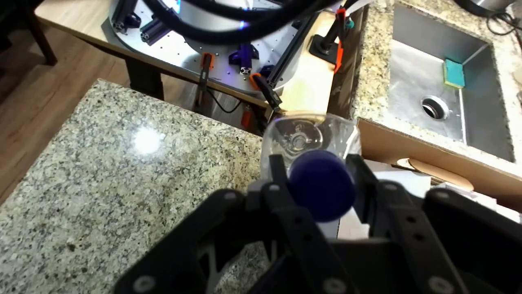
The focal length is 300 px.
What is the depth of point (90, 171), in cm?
53.8
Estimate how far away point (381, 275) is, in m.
0.08
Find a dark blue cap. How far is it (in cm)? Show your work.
Pixel: (321, 187)
Edge pixels: (304, 153), (338, 218)
Size in the image = √((338 - 304)² + (218 - 153)²) = 73 px
Physical size ≈ 3.6 cm
Depth = focal length × physical size / size in the image = 300 × 3.6 / 73 = 14.8 cm
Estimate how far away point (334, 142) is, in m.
0.19
